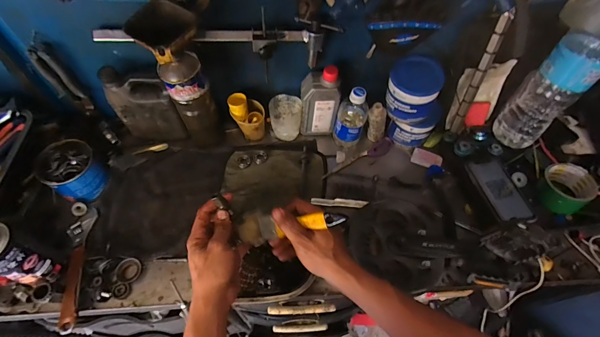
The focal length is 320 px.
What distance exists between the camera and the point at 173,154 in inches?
28.44

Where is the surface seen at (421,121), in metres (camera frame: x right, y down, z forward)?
(0.259, -0.100, 0.687)

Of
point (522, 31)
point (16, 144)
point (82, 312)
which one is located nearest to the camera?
point (522, 31)

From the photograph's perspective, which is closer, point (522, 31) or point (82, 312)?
point (522, 31)

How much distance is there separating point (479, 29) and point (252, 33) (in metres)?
0.41

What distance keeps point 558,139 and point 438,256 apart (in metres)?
0.39

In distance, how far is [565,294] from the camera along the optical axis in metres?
0.92

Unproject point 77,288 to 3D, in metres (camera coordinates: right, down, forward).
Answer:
(-0.387, 0.209, 0.559)

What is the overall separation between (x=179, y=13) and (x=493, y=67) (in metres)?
0.58

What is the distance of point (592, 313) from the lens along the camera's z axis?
87.2 centimetres

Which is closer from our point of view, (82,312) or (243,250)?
(243,250)

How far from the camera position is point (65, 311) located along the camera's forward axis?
0.53 metres

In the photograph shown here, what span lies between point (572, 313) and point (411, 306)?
861 mm

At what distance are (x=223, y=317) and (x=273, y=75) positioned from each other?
485 millimetres

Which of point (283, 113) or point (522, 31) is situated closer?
point (522, 31)

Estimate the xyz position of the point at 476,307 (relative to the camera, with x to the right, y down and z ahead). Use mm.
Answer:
(566, 448, 1033)

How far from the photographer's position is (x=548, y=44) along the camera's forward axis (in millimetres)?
626

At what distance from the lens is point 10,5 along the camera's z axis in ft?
1.77

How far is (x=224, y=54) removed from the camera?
2.169 feet

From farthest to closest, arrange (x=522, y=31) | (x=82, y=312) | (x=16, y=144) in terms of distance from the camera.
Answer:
(x=16, y=144)
(x=82, y=312)
(x=522, y=31)

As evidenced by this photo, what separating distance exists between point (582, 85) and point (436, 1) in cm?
30.0

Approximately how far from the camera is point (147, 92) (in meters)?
0.63

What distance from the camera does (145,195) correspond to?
2.254ft
